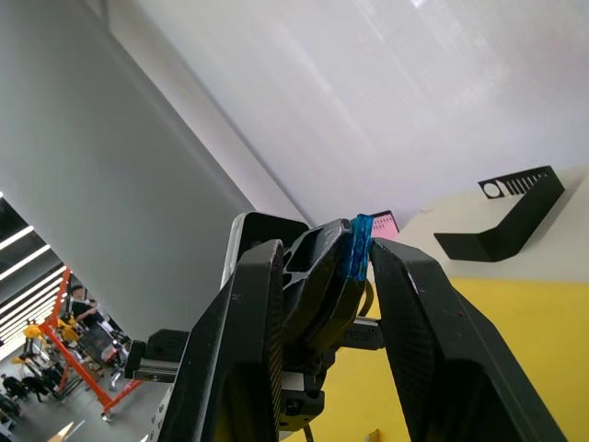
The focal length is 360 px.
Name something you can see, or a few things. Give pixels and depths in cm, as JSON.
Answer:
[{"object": "blue fuse", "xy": [356, 249], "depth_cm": 10.0}]

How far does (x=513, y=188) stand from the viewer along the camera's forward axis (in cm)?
66.8

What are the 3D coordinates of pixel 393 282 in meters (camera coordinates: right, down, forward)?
(0.022, 0.014, 0.083)

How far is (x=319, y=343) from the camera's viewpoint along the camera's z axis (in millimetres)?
118

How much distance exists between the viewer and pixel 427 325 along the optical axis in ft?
0.209

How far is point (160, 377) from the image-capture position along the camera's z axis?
13.5 centimetres

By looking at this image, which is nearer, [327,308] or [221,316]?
[221,316]

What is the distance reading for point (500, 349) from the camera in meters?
0.062

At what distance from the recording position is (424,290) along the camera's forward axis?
7.0 cm

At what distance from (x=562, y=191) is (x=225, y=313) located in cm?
69.7

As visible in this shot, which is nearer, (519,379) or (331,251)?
(519,379)

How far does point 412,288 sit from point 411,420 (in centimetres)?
2.7

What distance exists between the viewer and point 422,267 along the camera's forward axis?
7.6cm

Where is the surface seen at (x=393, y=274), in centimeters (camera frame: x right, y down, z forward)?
(2.2, 1.2, 8.3)

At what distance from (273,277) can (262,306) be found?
0.012 meters

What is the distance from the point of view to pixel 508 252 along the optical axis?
55.7cm

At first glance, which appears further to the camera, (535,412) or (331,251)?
(331,251)
